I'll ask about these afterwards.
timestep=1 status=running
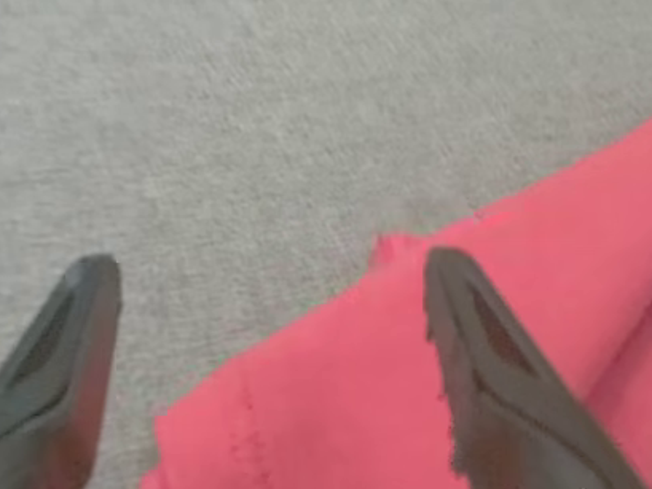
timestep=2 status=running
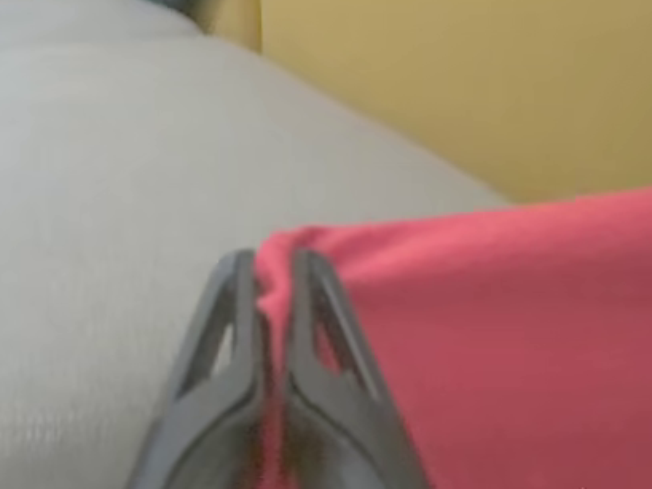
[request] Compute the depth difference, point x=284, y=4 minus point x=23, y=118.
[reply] Seen from the camera, point x=284, y=4 lies further off than point x=23, y=118 by about 43.8 cm.
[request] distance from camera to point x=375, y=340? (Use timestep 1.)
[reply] Point x=375, y=340 sits 15.0 cm from the camera.
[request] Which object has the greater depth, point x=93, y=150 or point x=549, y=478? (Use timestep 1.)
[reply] Of the pair point x=93, y=150 and point x=549, y=478, the one farther out is point x=93, y=150.
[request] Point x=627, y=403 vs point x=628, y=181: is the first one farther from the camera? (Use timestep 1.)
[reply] no
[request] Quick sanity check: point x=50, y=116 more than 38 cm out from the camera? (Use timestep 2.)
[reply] yes
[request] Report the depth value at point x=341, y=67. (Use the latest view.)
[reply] The estimated depth of point x=341, y=67 from the camera is 120.4 cm.
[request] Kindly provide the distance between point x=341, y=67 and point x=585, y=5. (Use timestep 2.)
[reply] A straight line from point x=341, y=67 to point x=585, y=5 would be 53.0 cm long.
